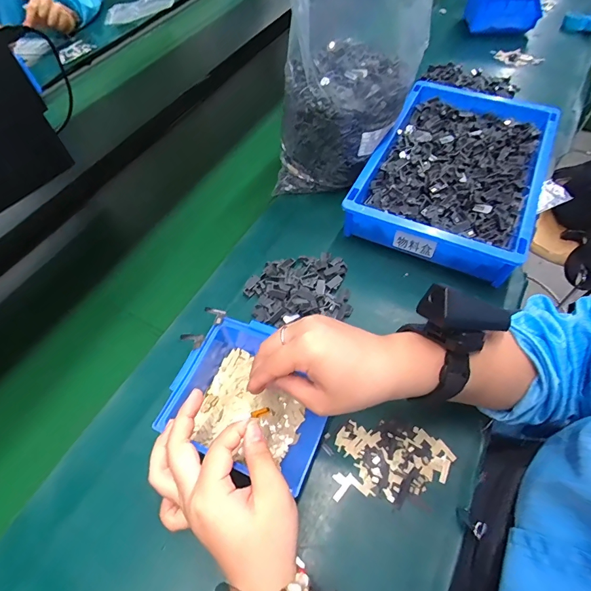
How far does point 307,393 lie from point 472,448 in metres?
0.185

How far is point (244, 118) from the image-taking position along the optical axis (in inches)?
34.12

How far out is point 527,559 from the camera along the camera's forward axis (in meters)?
0.230

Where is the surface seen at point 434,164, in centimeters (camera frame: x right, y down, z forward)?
(19.5, -18.4, 52.5)

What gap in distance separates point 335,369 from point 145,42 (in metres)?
1.184

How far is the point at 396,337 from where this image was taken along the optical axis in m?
0.311

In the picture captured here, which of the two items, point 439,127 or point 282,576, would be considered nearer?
point 282,576

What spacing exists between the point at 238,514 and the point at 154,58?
1.242m

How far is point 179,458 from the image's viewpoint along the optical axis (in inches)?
10.79

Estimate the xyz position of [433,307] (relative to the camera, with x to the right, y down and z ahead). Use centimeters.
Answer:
(10.6, 0.9, 28.6)

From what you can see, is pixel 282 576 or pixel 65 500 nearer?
pixel 282 576

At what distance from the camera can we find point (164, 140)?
2.733ft

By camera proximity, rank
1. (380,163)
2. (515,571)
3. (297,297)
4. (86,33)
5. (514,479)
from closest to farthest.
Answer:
(515,571) < (514,479) < (297,297) < (380,163) < (86,33)

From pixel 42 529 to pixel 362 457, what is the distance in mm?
292

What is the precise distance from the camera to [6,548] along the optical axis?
319mm

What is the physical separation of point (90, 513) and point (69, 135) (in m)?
0.957

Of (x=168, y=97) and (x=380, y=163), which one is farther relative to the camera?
(x=168, y=97)

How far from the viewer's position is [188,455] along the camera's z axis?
275 millimetres

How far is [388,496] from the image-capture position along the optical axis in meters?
0.335

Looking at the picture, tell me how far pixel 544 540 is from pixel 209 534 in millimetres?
208

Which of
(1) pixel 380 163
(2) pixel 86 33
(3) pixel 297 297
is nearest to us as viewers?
(3) pixel 297 297

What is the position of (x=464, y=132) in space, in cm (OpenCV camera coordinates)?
(24.8, -23.9, 54.8)

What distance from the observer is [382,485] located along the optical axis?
1.119 ft
